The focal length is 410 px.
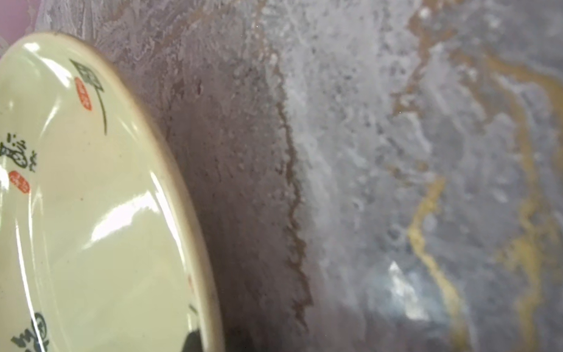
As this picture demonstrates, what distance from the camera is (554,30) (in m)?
0.061

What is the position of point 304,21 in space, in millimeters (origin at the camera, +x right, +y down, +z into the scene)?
(5, -32, 90)

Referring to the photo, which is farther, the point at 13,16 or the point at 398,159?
the point at 13,16

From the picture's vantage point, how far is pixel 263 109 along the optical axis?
3.92 inches

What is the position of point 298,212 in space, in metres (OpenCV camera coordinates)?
(0.003, 0.007, 0.094)

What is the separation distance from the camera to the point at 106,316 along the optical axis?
142mm

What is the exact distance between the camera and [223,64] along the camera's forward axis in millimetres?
109

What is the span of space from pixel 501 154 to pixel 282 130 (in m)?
0.043

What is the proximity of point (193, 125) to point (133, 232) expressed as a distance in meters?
0.037

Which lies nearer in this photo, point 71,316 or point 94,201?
point 94,201

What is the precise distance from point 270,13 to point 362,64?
0.029m

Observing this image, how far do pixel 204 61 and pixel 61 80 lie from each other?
0.166 ft

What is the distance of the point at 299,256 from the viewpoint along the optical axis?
0.311 ft

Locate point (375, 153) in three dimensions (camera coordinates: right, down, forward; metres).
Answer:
(0.017, -0.004, 0.081)

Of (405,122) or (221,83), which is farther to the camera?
(221,83)

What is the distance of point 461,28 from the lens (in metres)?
0.069

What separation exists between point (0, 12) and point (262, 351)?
339 mm

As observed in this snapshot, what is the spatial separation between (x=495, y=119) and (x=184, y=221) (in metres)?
0.056

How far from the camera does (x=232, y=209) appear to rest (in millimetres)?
109

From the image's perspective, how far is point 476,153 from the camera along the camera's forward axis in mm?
69

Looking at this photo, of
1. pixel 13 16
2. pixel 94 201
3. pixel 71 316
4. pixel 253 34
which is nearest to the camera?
pixel 253 34

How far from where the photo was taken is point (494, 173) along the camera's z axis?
0.068 meters

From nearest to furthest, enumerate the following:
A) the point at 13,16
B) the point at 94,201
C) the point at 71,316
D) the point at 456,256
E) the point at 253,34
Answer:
the point at 456,256, the point at 253,34, the point at 94,201, the point at 71,316, the point at 13,16
